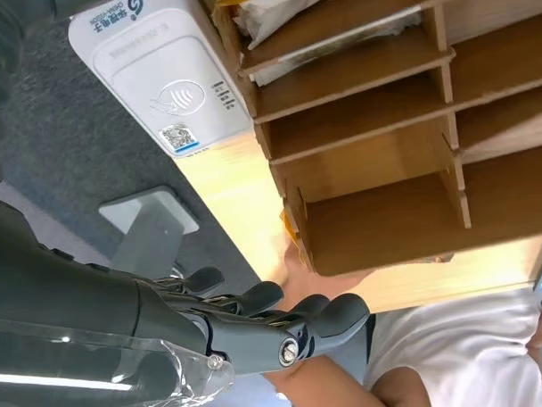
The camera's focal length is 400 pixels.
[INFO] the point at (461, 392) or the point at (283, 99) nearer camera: point at (283, 99)
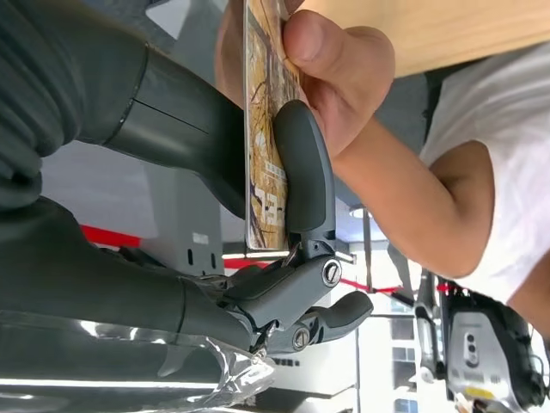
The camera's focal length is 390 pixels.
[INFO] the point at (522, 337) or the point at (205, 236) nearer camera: point at (205, 236)
